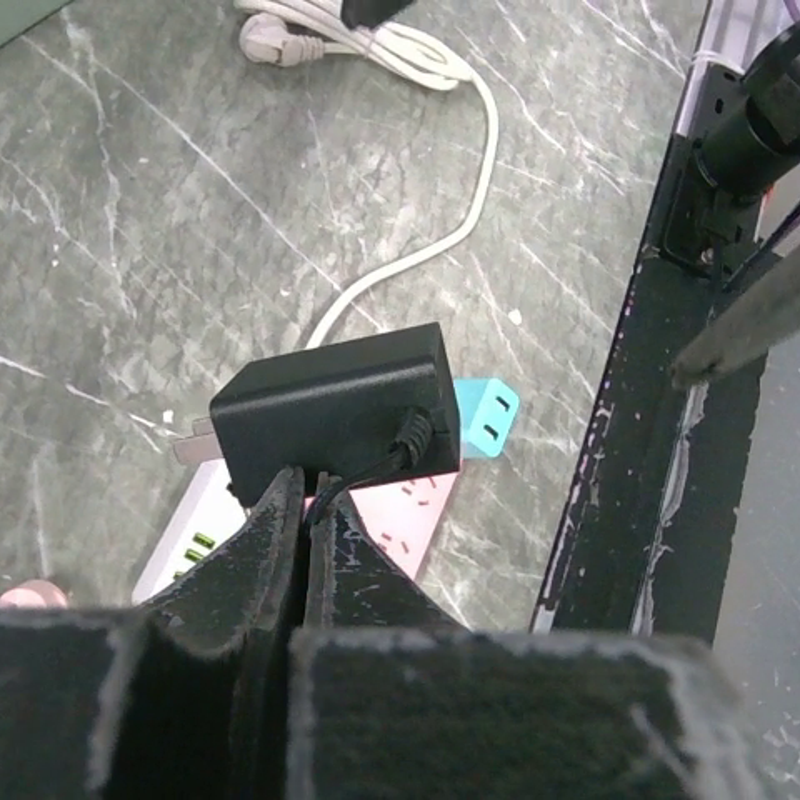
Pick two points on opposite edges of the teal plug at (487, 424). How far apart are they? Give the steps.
Physical span ≈ 4.2 cm
Edges: (487, 379), (487, 457)
Span in the image = 457 - 379 = 78 px
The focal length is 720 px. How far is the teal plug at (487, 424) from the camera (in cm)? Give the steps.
Distance from the camera = focal length * physical span / span in the image = 720 * 4.2 / 78 = 38.8 cm
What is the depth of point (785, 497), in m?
0.500
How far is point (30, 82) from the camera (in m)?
0.481
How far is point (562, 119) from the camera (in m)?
0.562
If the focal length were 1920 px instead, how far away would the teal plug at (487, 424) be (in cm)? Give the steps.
Distance from the camera = focal length * physical span / span in the image = 1920 * 4.2 / 78 = 103.4 cm
